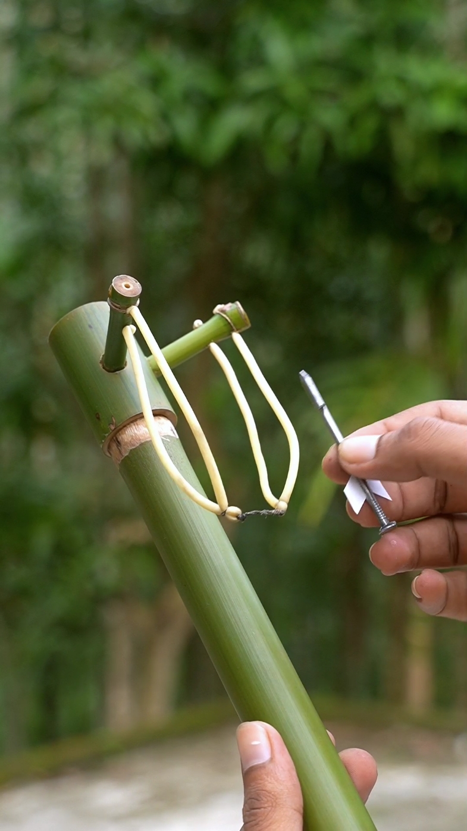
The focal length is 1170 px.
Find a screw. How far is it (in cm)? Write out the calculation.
Pixel: (339, 438)
Opposite edges: (301, 370), (388, 529)
Apparent size = √((388 − 301)² + (529 − 370)²) = 181 px
Real size ≈ 6.2 cm
Depth = focal length × real size ÷ apparent size = 1170 × 6.2 ÷ 181 = 40.1 cm
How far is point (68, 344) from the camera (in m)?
0.392
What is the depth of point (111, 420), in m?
0.384
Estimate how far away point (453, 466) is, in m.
0.390
